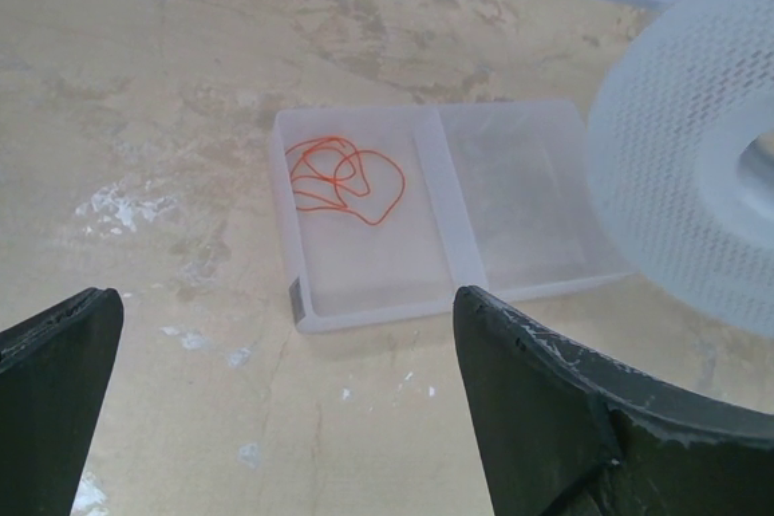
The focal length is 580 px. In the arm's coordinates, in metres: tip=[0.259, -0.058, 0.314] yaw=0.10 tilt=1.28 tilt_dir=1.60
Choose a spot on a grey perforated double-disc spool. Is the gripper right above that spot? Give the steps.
Grey perforated double-disc spool: pixel (742, 227)
Where the gripper would land: (210, 412)
Gap right in the image ≈ 0.242 m
Gap up in the image ≈ 0.069 m
Image right, in the arm's axes = (cos(yaw), sin(yaw)) = (cos(0.10), sin(0.10)) = (0.995, 0.100)
Image up, in the arm's axes = (-sin(yaw), cos(yaw)) = (-0.100, 0.995)
Move = gap right * image right + gap up * image up = 0.242 * (0.995, 0.100) + 0.069 * (-0.100, 0.995) = (0.234, 0.093) m
Goal = tip + move = (0.259, -0.058) + (0.234, 0.093) = (0.493, 0.035) m
Distance to move = sqrt(0.234^2 + 0.093^2) = 0.252 m
Lined up (within 0.02 m)? 0.252 >= 0.02, so no
